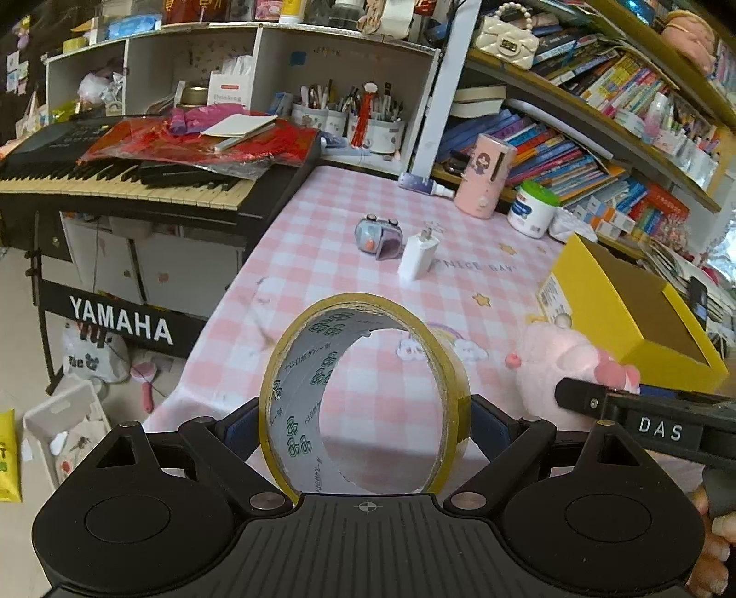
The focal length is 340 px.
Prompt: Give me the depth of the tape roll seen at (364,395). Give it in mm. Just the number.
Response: 283

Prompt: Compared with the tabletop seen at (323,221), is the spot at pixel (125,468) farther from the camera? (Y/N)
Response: N

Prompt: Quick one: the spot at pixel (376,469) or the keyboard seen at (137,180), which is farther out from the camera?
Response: keyboard seen at (137,180)

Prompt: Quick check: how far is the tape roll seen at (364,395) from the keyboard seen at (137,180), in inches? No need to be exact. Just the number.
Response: 21

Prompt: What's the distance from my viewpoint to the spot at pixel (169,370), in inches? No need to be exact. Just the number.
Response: 40

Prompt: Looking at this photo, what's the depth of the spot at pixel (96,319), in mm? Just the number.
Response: 745

